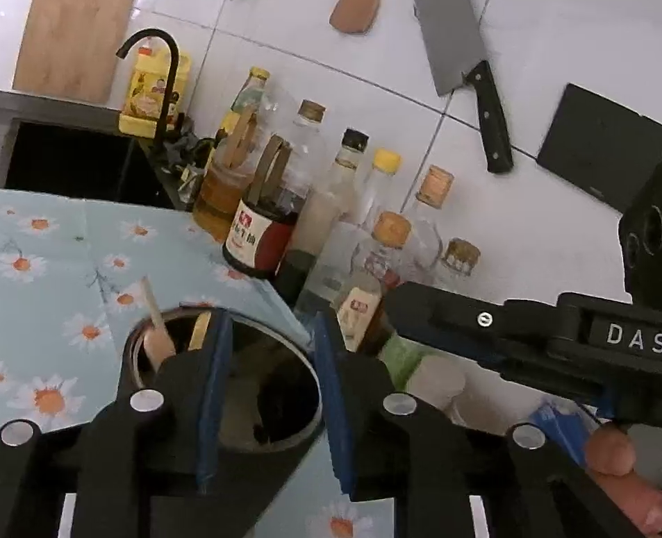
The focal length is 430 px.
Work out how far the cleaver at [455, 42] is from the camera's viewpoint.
438 mm
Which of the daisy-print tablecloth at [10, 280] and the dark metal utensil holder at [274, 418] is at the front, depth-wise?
The dark metal utensil holder
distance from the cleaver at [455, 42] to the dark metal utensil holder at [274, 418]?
439 mm
